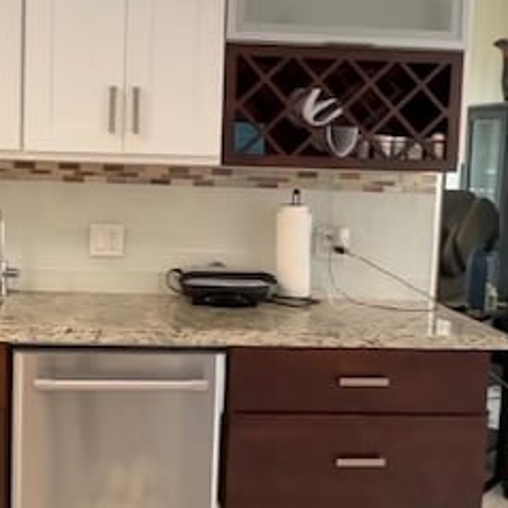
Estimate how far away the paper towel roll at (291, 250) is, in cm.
255.5
